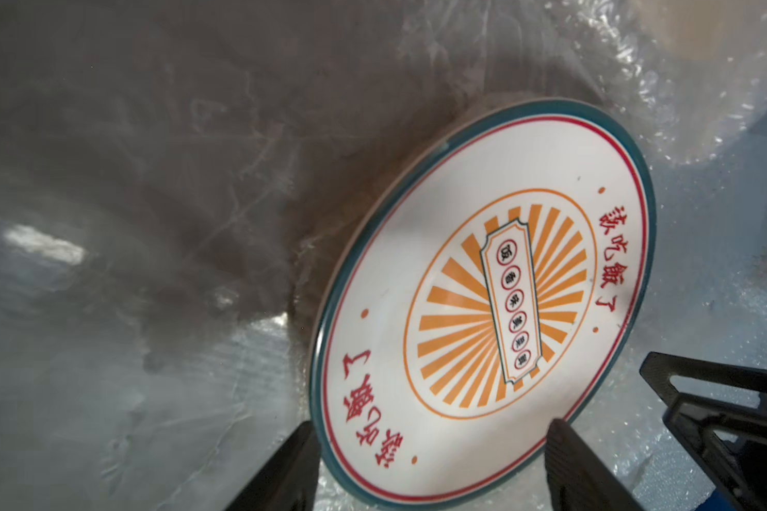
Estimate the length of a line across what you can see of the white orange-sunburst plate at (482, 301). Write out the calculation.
Real span ≈ 16.9 cm
Opposite edges: (351, 492), (609, 117)
Apparent span = √((609 − 351)² + (492 − 117)²) = 455 px
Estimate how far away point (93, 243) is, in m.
0.086
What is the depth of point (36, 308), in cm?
8.5
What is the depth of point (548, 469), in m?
0.099
